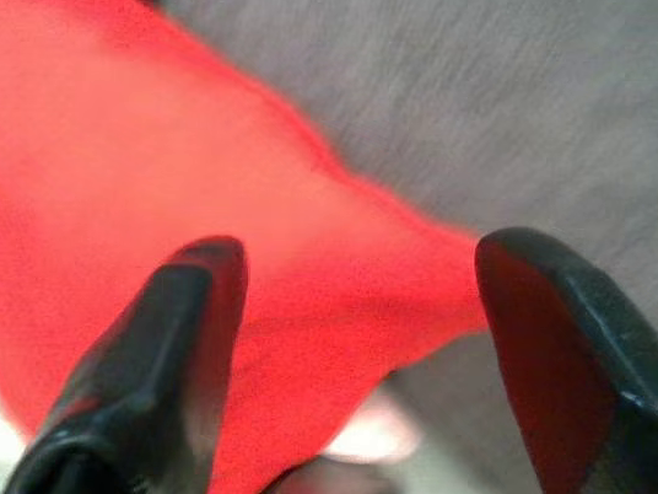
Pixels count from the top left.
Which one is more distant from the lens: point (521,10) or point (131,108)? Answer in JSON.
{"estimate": "point (131,108)"}
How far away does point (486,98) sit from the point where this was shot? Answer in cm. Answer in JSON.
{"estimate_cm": 16.1}
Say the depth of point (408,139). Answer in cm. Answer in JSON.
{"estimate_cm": 16.5}
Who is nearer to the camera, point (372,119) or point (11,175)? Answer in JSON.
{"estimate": "point (372,119)"}
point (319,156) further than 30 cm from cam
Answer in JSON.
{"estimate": false}
